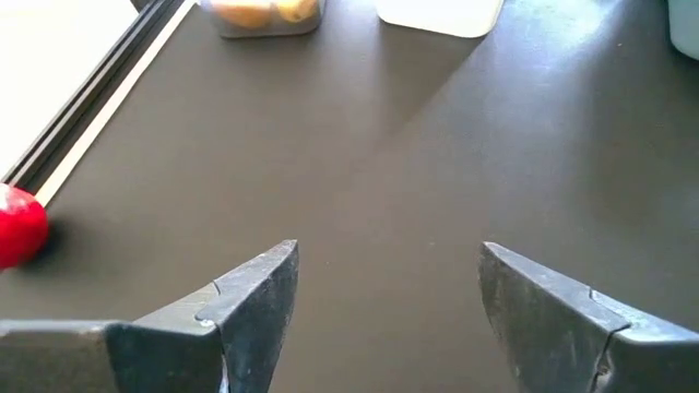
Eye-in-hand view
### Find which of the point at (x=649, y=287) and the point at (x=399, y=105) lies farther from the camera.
Given the point at (x=649, y=287) and the point at (x=399, y=105), the farther one from the lens is the point at (x=399, y=105).

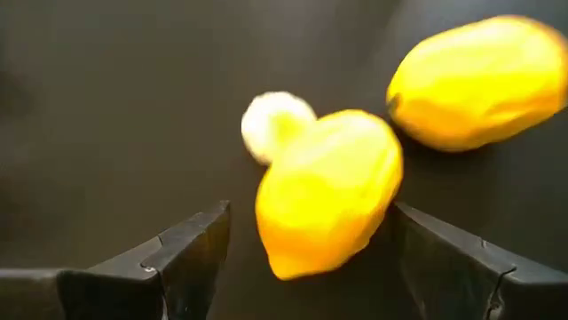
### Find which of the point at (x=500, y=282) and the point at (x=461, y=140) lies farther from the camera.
Given the point at (x=500, y=282) and the point at (x=461, y=140), the farther one from the lens is the point at (x=461, y=140).

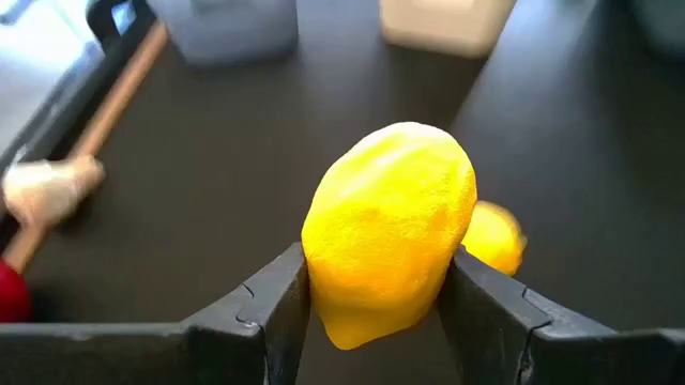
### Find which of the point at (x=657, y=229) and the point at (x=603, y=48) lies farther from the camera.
Given the point at (x=657, y=229) and the point at (x=603, y=48), the farther one from the lens is the point at (x=603, y=48).

